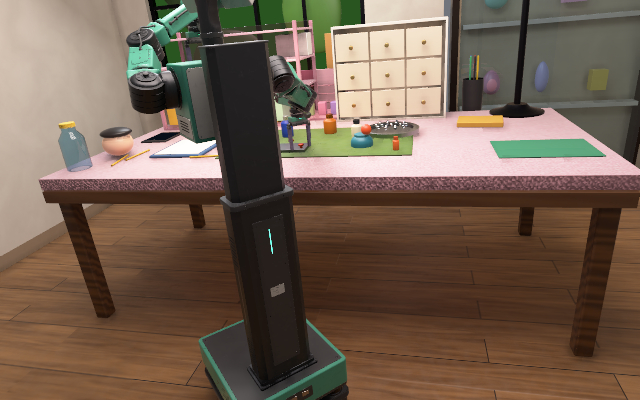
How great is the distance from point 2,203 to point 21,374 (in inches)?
55.30

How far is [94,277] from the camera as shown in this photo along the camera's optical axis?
83.21 inches

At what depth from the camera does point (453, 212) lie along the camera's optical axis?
3.048m

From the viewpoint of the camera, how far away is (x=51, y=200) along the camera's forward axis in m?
1.931

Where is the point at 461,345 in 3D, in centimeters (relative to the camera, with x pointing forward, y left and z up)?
(181.6, -60.3, -62.0)

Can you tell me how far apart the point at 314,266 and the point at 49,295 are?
1.544 metres

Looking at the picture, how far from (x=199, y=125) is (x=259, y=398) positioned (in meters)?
0.856

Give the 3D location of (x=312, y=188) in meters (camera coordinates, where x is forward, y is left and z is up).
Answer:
(1.650, 0.029, 0.045)

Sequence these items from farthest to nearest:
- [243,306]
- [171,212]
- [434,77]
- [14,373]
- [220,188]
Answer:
1. [171,212]
2. [434,77]
3. [14,373]
4. [220,188]
5. [243,306]

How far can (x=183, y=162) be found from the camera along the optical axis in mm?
1984

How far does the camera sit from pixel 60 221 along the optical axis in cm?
323.9

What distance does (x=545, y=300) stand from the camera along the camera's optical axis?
2047 millimetres

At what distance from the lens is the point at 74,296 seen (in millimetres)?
2434

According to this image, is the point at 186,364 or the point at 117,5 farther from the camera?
the point at 117,5

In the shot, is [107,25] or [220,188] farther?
[107,25]

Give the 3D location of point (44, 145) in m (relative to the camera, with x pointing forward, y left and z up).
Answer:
(3.098, 2.005, 0.397)

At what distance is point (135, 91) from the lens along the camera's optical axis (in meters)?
1.112

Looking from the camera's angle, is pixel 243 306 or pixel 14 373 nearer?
pixel 243 306

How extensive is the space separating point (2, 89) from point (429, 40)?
271.2 centimetres

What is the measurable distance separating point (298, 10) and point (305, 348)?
9.621 feet

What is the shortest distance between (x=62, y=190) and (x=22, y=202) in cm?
134.8

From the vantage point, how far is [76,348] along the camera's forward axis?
2.009 meters

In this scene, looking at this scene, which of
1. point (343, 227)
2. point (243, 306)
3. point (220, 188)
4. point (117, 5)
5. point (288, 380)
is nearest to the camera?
point (243, 306)
